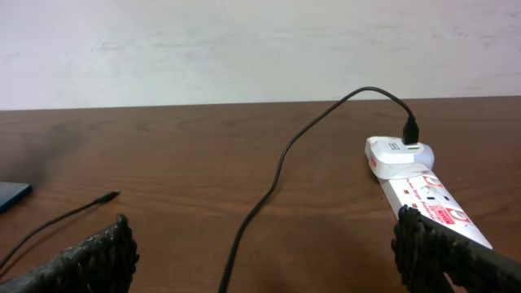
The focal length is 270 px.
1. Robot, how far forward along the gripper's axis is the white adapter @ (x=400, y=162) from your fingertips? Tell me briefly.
The white adapter @ (x=400, y=162) is 20.3 cm ahead.
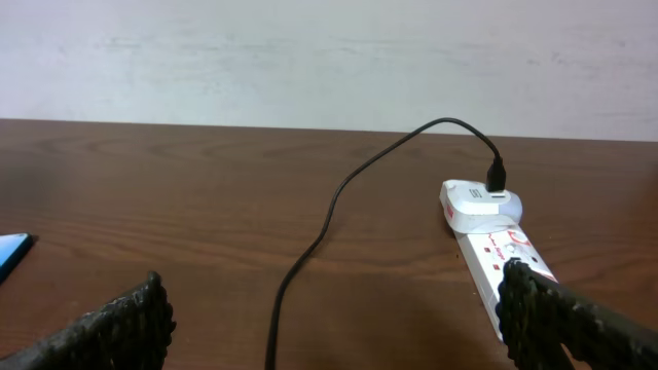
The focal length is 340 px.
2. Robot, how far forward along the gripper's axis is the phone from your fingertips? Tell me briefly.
The phone is 20.7 cm ahead.
